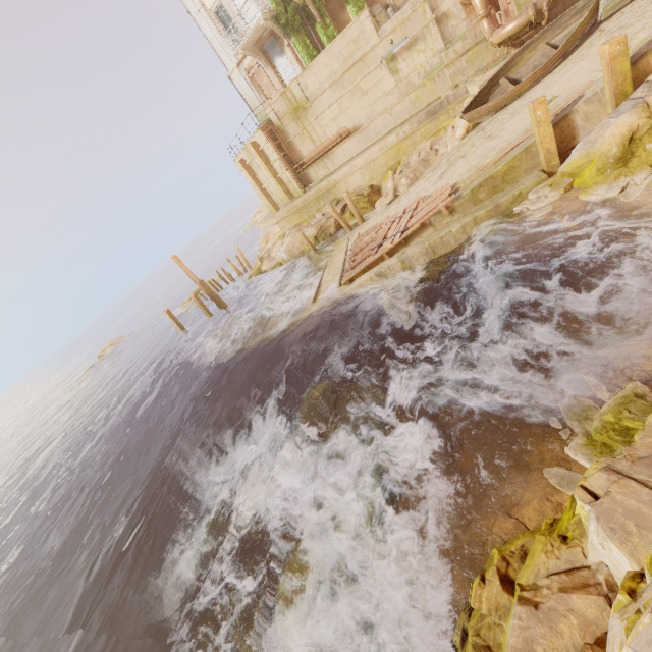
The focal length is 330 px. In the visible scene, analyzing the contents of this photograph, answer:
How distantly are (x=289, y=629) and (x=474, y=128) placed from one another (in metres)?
18.7

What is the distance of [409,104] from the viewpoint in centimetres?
1900

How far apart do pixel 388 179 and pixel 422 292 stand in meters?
11.1

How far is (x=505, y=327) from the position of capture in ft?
26.0

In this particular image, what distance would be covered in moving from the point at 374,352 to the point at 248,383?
23.2 feet

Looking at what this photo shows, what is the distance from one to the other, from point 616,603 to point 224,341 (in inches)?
742

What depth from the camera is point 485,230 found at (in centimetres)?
1080

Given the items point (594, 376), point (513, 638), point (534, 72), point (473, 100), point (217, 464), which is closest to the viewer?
point (513, 638)

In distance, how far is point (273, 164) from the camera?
79.2ft

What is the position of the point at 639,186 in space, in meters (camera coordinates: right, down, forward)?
(7.37, -3.27, 7.67)

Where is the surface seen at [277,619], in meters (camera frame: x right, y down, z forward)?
(-0.87, 5.29, 5.87)

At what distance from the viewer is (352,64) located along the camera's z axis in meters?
18.7

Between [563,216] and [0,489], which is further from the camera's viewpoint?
[0,489]

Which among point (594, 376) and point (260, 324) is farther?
point (260, 324)

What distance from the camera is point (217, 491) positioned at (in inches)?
401

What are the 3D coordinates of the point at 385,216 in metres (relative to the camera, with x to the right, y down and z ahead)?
(2.97, -5.45, 16.23)

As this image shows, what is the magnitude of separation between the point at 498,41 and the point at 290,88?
471 inches

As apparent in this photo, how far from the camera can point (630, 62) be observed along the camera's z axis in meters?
8.46

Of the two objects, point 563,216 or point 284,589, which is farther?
point 563,216

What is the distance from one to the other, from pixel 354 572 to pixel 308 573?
3.24 feet

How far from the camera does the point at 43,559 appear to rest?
1419 centimetres

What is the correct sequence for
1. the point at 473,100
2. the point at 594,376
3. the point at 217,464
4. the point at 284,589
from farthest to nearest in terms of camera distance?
the point at 473,100 → the point at 217,464 → the point at 284,589 → the point at 594,376

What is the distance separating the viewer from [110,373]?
40562mm
